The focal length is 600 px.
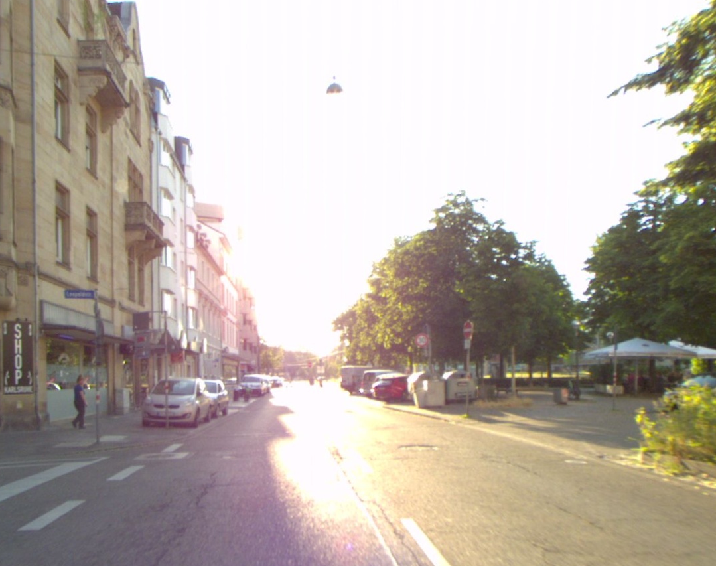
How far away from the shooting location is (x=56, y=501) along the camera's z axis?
7.57 meters

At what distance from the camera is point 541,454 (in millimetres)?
11941

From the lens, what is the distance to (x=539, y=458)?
1149cm

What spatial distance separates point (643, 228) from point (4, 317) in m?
31.9

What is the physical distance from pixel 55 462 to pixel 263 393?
3716 centimetres

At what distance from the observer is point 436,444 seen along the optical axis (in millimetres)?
13811

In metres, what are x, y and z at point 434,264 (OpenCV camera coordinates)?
(3.68, -0.76, 31.33)

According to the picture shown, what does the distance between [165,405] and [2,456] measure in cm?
594

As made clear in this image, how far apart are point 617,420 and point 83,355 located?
18013 millimetres

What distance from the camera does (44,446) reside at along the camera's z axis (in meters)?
13.4

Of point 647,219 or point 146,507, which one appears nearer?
point 146,507

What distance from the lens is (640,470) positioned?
1000 centimetres

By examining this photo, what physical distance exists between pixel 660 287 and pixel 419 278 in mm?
11674

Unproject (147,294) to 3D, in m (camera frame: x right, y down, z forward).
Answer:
(-10.51, 0.61, 29.26)

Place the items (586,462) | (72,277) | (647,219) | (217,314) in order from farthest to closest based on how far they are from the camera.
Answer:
(217,314)
(647,219)
(72,277)
(586,462)

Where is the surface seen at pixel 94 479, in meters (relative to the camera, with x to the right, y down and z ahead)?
(-4.38, 3.23, 9.23)

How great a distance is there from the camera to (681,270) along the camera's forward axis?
1167 inches

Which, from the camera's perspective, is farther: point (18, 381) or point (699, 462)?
point (18, 381)

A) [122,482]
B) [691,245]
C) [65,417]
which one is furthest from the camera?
[691,245]

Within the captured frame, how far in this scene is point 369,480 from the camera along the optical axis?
29.8 feet

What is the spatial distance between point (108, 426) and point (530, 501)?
14898mm

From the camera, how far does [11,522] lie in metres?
6.37

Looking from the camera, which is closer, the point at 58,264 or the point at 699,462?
the point at 699,462
